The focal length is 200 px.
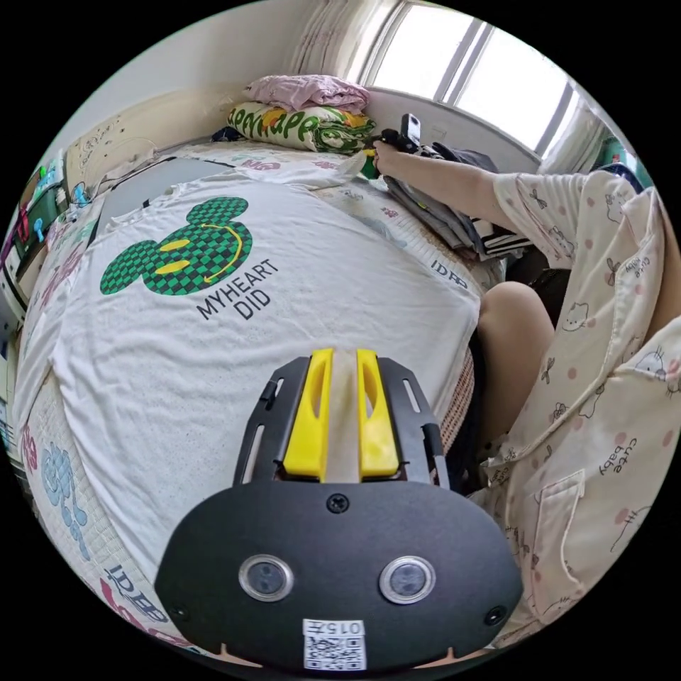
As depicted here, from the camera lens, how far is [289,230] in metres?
0.32

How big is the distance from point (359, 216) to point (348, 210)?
0.119 ft

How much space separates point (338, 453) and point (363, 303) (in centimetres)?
19.1

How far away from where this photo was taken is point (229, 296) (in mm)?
227

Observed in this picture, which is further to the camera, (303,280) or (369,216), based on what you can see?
(369,216)

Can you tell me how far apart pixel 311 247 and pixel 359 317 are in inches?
6.06

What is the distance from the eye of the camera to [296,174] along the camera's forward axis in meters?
0.53

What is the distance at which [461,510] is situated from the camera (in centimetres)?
4.0

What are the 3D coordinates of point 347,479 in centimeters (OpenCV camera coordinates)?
(0.3, 12.7, 16.7)

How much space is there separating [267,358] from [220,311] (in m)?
0.09

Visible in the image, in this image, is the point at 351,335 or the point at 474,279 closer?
the point at 351,335

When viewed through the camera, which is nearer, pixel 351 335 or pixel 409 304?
pixel 351 335

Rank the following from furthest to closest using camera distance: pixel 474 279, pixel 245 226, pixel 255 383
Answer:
pixel 474 279 > pixel 245 226 > pixel 255 383

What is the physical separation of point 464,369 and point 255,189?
1.976 ft

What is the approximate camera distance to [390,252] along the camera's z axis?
1.151ft

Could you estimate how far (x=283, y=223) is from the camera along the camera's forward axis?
324 mm

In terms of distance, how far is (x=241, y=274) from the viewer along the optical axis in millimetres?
247

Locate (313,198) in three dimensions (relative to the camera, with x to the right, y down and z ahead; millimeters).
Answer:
(-73, -355, 400)

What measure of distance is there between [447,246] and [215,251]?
572mm

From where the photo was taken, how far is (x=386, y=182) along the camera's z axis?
59.3 cm

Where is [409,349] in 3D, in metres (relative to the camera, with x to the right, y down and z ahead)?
(0.086, 0.003, 0.254)

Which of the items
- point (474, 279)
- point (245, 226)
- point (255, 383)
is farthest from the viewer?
point (474, 279)

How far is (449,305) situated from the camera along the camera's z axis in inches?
12.68
